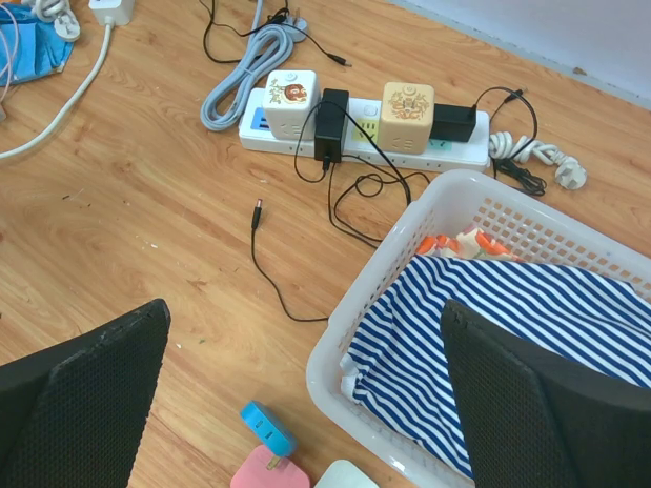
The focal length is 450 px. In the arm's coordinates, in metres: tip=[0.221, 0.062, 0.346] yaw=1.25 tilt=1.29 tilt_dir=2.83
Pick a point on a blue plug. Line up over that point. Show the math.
Blue plug: pixel (259, 418)
Going straight down, the gripper lands at: (321, 394)
Error right in the image ≈ -0.054 m
Error up in the image ≈ -0.016 m
Image right, in the arm's axes = (cos(yaw), sin(yaw)) = (cos(1.25), sin(1.25)) = (0.315, 0.949)
Image up, in the arm's axes = (-sin(yaw), cos(yaw)) = (-0.949, 0.315)
Move = error right × image right + error up × image up = -0.054 × (0.315, 0.949) + (-0.016) × (-0.949, 0.315) = (-0.002, -0.056) m
Goal = tip + move = (0.221, 0.062) + (-0.002, -0.056) = (0.219, 0.006) m
Length of the move = √((-0.002)² + (-0.056)²) = 0.056 m
Already lined up (within 0.02 m)? 0.056 ≥ 0.02, so no
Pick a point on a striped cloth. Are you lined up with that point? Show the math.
Striped cloth: pixel (569, 309)
Going straight down, the gripper lands at: (321, 394)
Error right in the image ≈ 0.227 m
Error up in the image ≈ 0.077 m
Image right, in the arm's axes = (cos(yaw), sin(yaw)) = (cos(1.25), sin(1.25)) = (0.315, 0.949)
Image up, in the arm's axes = (-sin(yaw), cos(yaw)) = (-0.949, 0.315)
Move = error right × image right + error up × image up = 0.227 × (0.315, 0.949) + 0.077 × (-0.949, 0.315) = (-0.002, 0.240) m
Goal = tip + move = (0.221, 0.062) + (-0.002, 0.240) = (0.219, 0.302) m
Length of the move = √((-0.002)² + 0.240²) = 0.240 m
Lined up (within 0.02 m)? 0.240 ≥ 0.02, so no
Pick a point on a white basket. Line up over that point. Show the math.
White basket: pixel (464, 197)
Going straight down, the gripper lands at: (321, 394)
Error right in the image ≈ 0.140 m
Error up in the image ≈ 0.185 m
Image right, in the arm's axes = (cos(yaw), sin(yaw)) = (cos(1.25), sin(1.25)) = (0.315, 0.949)
Image up, in the arm's axes = (-sin(yaw), cos(yaw)) = (-0.949, 0.315)
Move = error right × image right + error up × image up = 0.140 × (0.315, 0.949) + 0.185 × (-0.949, 0.315) = (-0.131, 0.191) m
Goal = tip + move = (0.221, 0.062) + (-0.131, 0.191) = (0.090, 0.253) m
Length of the move = √((-0.131)² + 0.191²) = 0.232 m
Already lined up (within 0.02 m)? 0.232 ≥ 0.02, so no
